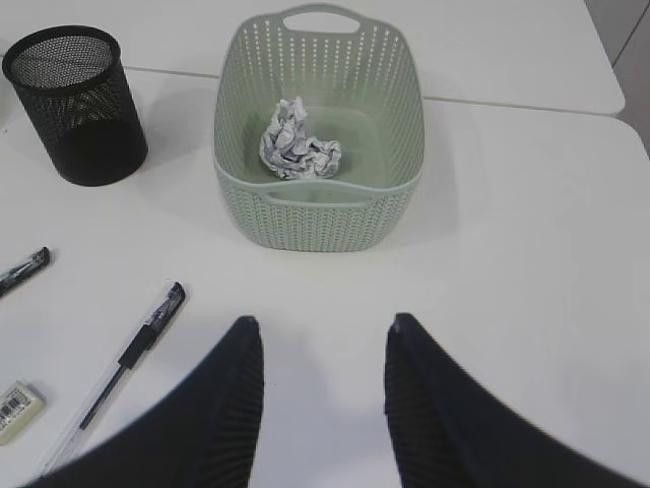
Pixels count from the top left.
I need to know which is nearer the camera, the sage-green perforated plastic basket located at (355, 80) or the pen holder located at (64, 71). The pen holder
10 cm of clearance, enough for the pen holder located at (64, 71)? Yes
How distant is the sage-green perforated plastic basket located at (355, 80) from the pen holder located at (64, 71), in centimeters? 25.8 cm
